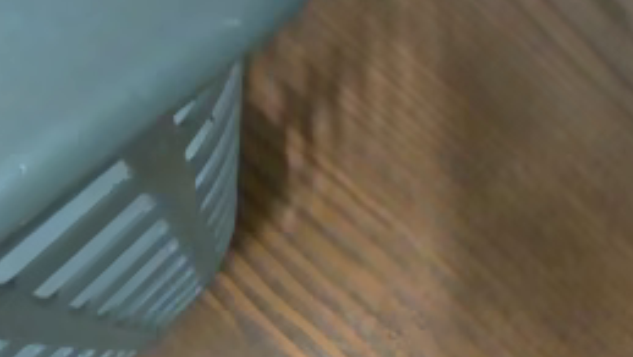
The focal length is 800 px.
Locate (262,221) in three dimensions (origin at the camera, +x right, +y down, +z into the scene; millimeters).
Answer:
(-21, 19, 346)

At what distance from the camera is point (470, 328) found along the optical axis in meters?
0.331

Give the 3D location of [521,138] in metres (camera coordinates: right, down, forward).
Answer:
(0.093, -0.019, 0.356)

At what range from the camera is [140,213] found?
163mm

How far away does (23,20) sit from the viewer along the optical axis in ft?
0.300

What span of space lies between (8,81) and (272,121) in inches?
10.64

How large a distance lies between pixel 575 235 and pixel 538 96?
0.221 feet

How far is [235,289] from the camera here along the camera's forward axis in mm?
338

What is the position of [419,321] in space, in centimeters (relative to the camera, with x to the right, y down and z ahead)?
(4.4, 6.1, 33.2)

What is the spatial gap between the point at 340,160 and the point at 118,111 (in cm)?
26.5

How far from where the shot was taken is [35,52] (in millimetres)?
91

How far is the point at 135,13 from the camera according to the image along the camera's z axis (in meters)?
0.092

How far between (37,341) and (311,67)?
0.213 metres

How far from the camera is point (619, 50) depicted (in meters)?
0.368

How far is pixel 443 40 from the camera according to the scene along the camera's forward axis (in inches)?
14.56

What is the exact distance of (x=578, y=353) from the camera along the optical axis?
32.6 centimetres

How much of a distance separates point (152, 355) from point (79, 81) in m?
0.258
